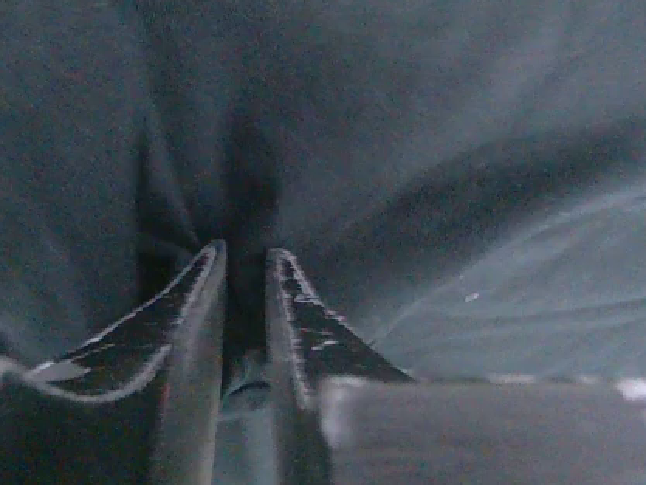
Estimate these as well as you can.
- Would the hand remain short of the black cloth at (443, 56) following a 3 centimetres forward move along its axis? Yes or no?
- yes
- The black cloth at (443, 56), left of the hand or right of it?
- right
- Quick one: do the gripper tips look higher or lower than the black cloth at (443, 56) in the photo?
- lower
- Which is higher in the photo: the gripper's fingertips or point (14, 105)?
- point (14, 105)
